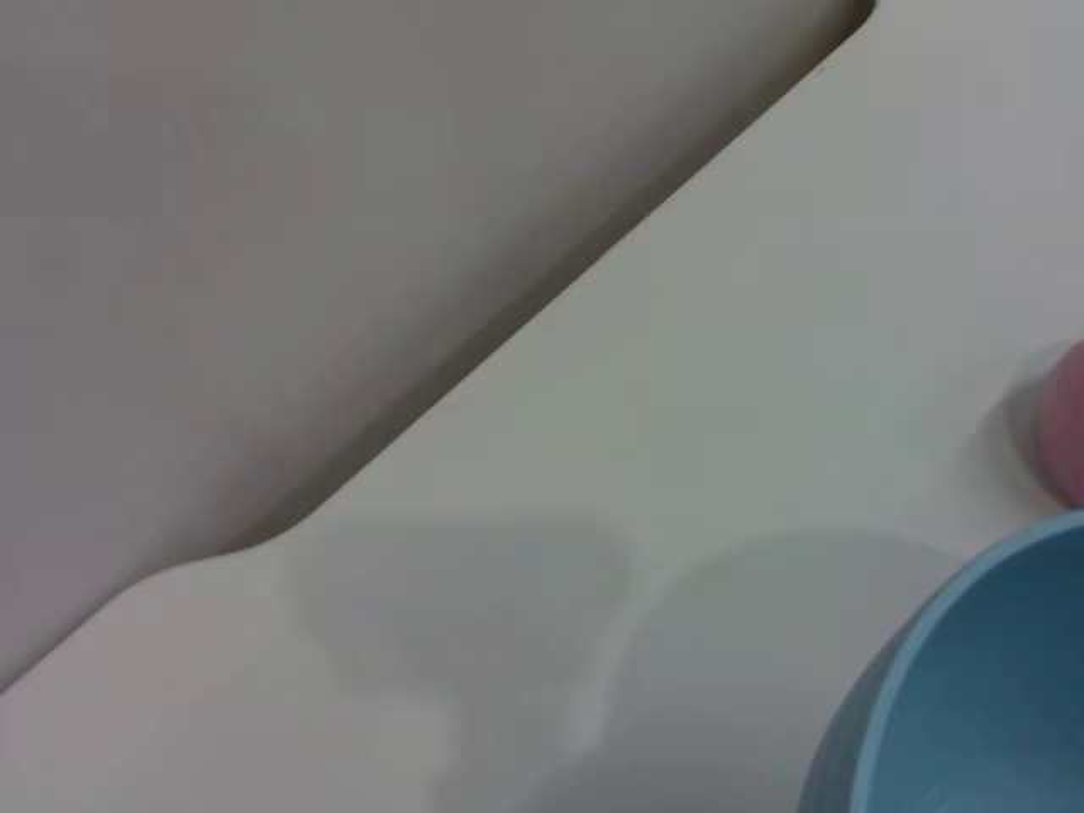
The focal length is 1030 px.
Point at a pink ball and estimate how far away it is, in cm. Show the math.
Location: (1059, 439)
Edge pixels: (1060, 361), (1060, 490)
Apparent size = 490 - 361 = 129 px
True size ≈ 3.9 cm
Depth = focal length × true size / apparent size = 1030 × 3.9 / 129 = 31.1 cm
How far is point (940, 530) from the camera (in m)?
0.32
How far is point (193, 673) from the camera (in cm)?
32.2
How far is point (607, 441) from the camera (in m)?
0.35
